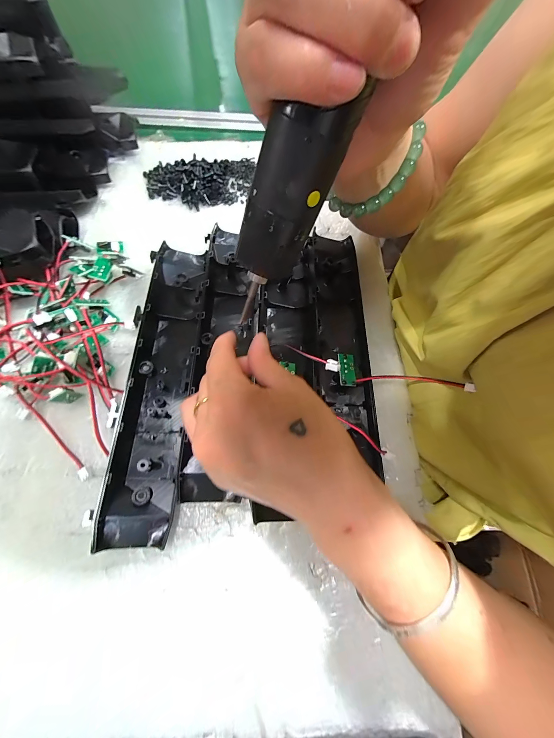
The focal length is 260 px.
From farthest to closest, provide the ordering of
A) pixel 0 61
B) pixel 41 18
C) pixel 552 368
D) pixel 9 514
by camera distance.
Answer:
pixel 41 18
pixel 0 61
pixel 9 514
pixel 552 368

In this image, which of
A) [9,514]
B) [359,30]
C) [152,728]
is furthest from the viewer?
[9,514]

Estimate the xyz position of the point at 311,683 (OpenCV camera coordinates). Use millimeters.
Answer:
(25, 230, 192)

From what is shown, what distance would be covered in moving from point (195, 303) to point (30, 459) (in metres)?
0.20

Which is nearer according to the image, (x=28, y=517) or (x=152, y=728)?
(x=152, y=728)

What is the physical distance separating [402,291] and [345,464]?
24.5 centimetres

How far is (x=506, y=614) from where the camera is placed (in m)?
0.13

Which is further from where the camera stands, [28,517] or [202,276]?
[202,276]

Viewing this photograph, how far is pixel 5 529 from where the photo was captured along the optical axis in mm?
201

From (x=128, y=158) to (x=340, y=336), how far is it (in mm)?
372

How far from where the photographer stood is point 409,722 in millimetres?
169

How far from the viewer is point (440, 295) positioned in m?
0.18

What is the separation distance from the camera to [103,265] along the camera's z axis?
0.26 m

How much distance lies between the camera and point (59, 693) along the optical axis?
181mm

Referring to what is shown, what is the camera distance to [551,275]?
0.402 ft

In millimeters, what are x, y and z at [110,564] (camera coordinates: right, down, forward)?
(-122, 144, 194)

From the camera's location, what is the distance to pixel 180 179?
1.067ft

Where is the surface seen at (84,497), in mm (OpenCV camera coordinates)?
(-154, 103, 211)

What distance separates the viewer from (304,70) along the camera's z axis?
82 mm

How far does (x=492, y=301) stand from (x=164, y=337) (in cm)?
25.9

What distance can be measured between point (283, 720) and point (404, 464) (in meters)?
0.19

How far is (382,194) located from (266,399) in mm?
163
